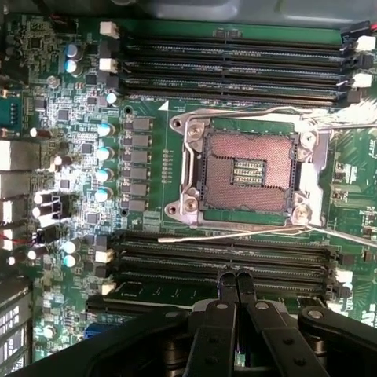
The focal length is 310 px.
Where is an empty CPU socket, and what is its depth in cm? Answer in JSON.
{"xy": [249, 168], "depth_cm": 19.7}
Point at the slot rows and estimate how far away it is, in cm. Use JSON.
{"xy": [221, 255], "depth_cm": 20.2}
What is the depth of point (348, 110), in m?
0.19
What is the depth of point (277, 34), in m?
0.19
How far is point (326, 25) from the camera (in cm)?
18.1
